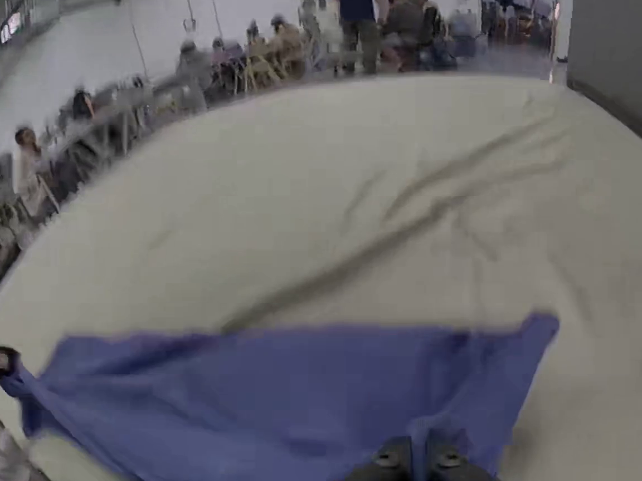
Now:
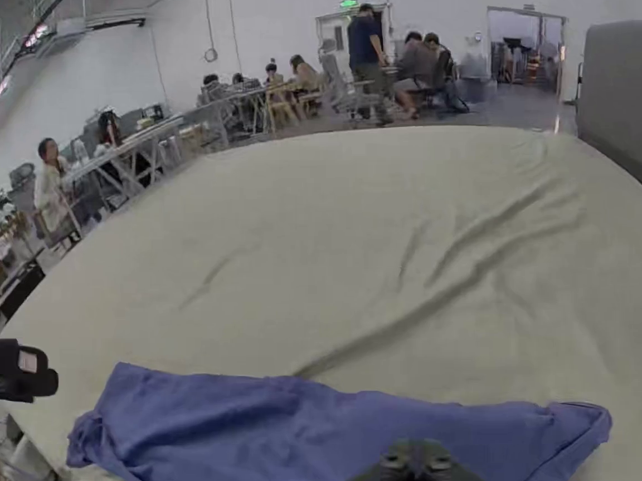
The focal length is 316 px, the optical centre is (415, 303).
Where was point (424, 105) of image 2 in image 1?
[411, 60]
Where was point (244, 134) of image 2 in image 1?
[225, 96]
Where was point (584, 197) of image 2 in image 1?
[567, 140]
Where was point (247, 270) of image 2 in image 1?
[200, 226]
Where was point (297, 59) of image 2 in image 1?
[278, 20]
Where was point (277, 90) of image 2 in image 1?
[258, 53]
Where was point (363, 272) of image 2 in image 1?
[312, 218]
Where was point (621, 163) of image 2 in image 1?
[610, 112]
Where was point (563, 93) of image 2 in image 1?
[557, 50]
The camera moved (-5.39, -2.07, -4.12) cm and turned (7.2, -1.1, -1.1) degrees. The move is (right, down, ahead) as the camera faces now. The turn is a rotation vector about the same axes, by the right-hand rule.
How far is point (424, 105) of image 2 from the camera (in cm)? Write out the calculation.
Match in image 1: (411, 60)
Lens distortion: too large to triangulate
Estimated depth ≈ 386.3 cm
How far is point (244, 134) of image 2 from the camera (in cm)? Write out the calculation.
Match in image 1: (225, 96)
Lens distortion: too large to triangulate
Estimated depth ≈ 420.6 cm
